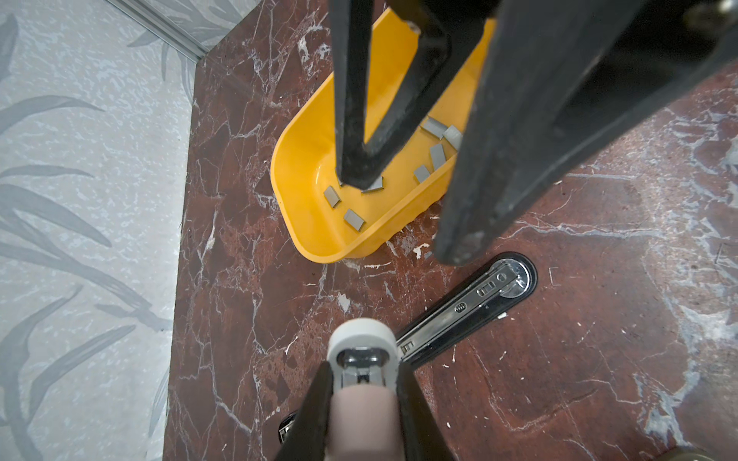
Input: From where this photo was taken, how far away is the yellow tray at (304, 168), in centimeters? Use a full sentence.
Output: The yellow tray at (304, 168) has a depth from the camera of 32.3 cm.
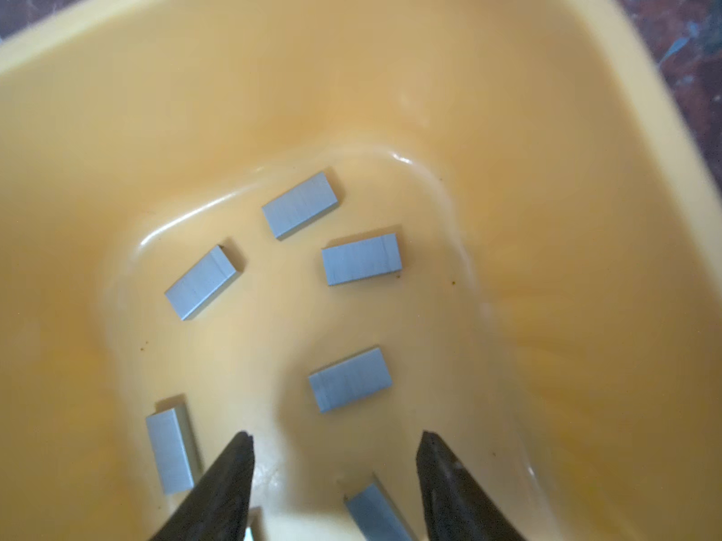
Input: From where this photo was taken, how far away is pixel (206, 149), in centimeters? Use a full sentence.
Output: Pixel (206, 149) has a depth from the camera of 9.4 cm.
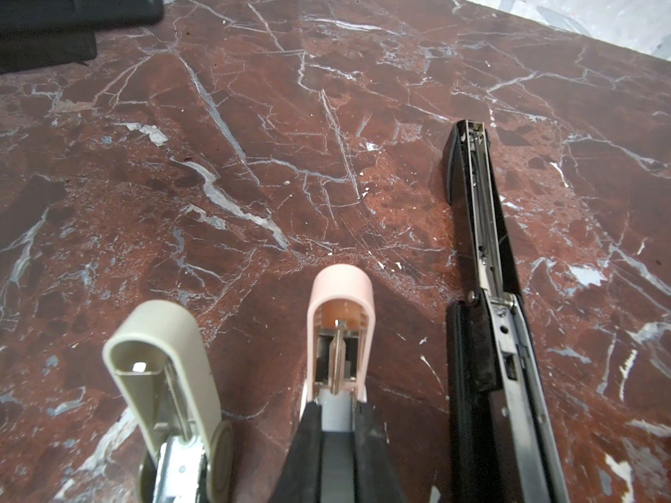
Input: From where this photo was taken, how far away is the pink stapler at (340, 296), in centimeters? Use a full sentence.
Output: The pink stapler at (340, 296) has a depth from the camera of 8.9 cm.
